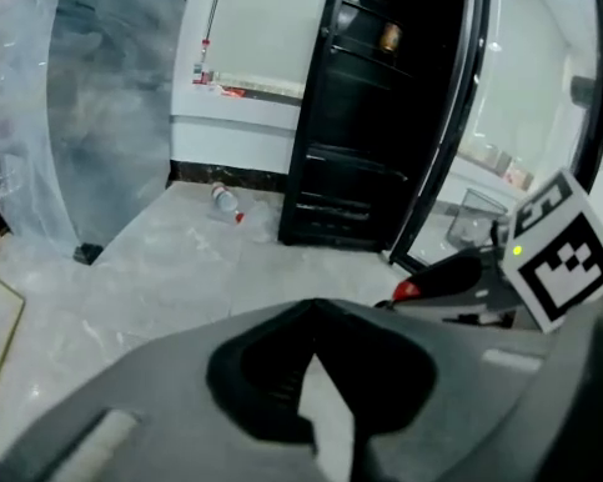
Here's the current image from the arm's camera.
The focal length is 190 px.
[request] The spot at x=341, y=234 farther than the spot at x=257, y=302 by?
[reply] approx. 173 mm
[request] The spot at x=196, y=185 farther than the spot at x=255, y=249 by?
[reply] approx. 225 mm
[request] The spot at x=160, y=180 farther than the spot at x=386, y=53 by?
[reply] approx. 192 mm
